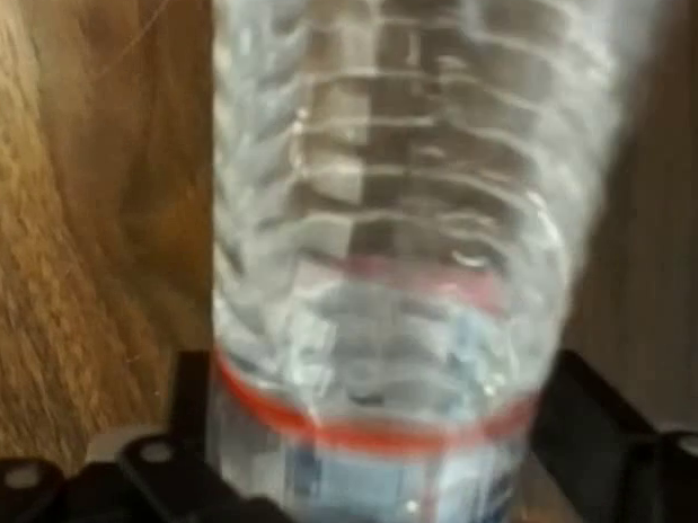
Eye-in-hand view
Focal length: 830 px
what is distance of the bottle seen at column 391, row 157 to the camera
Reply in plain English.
From the viewpoint of this photo, the bottle seen at column 391, row 157 is 15.2 centimeters away.
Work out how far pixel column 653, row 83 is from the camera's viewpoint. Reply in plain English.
The scene depth at pixel column 653, row 83 is 19.8 centimeters.
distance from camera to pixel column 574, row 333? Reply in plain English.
The image puts pixel column 574, row 333 at a depth of 21.7 centimeters.
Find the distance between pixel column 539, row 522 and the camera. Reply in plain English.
From the viewpoint of this photo, pixel column 539, row 522 is 23.6 centimeters away.
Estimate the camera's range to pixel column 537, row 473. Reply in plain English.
The distance between the lens and pixel column 537, row 473 is 23.2 centimeters.
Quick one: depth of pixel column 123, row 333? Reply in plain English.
The estimated depth of pixel column 123, row 333 from the camera is 19.6 centimeters.
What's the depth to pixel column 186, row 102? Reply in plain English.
Seen from the camera, pixel column 186, row 102 lies at a depth of 18.0 centimeters.
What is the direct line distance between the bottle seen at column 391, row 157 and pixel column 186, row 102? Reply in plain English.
The bottle seen at column 391, row 157 and pixel column 186, row 102 sit about 5.4 centimeters from each other.
